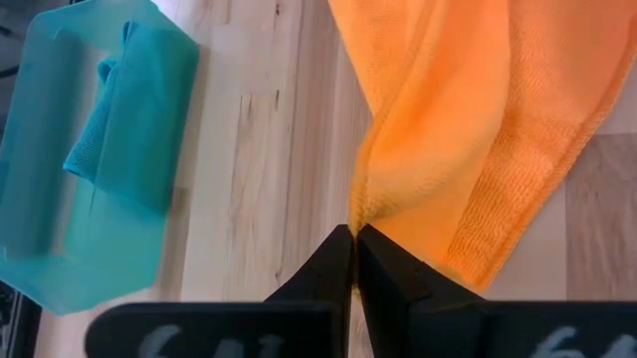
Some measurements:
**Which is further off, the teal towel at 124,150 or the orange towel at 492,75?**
The teal towel.

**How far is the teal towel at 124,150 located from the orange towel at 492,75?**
About 25 cm.

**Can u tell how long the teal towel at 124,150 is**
About 14 cm.

